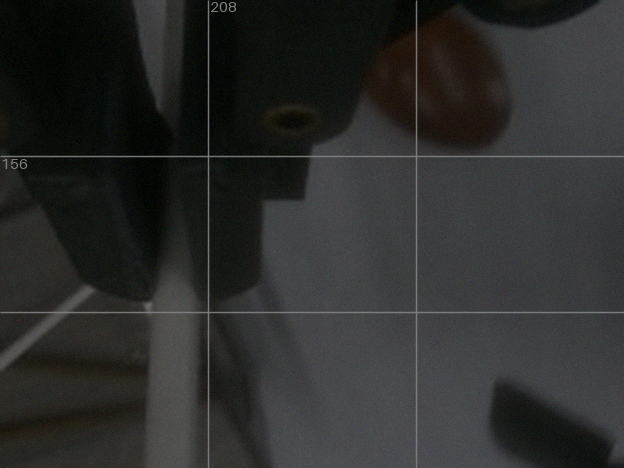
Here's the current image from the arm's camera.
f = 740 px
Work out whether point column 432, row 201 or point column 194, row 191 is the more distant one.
Point column 432, row 201.
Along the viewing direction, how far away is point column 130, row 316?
About 12.0 in.
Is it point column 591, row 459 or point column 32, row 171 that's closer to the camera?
Point column 32, row 171.
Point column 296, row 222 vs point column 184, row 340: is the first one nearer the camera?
No.
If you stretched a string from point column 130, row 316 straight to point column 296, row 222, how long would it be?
About 3.2 in.
